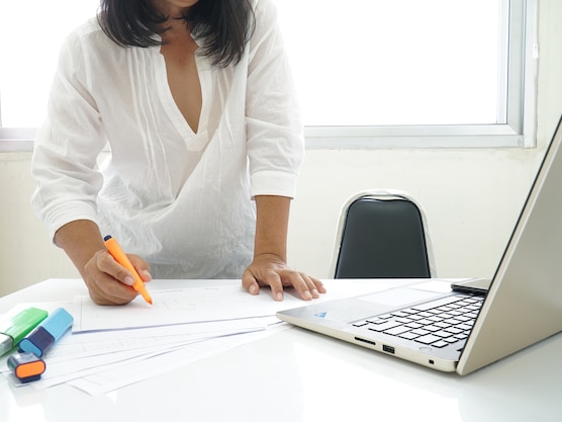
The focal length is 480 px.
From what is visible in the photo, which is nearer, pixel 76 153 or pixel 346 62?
pixel 76 153

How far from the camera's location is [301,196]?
197cm

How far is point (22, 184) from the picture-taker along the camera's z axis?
2032 millimetres

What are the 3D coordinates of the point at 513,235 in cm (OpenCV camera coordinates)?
(18, 2, 36)

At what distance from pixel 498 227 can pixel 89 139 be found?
5.19 feet

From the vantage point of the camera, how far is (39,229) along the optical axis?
2.04 metres

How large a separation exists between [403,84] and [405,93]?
0.13 ft

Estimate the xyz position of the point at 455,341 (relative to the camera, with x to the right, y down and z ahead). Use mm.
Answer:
(170, 127, 467)

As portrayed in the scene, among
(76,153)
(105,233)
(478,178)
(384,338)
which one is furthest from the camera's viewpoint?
(478,178)

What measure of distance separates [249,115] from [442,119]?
1.30 meters

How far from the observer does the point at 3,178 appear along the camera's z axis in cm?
203

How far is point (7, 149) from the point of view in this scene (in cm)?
204

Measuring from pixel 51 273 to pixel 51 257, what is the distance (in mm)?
69

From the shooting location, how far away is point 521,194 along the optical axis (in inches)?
74.8

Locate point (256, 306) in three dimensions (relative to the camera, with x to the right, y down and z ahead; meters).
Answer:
(-0.04, 0.14, 0.69)

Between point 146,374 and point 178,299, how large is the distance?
299 millimetres

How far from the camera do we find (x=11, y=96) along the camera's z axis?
2185mm

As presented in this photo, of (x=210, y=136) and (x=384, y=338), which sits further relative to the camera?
(x=210, y=136)

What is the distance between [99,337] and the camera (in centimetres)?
54

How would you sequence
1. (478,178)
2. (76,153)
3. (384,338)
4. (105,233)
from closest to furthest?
(384,338), (76,153), (105,233), (478,178)

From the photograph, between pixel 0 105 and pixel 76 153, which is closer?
pixel 76 153

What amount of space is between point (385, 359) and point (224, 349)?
165mm

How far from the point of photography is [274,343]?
0.52m
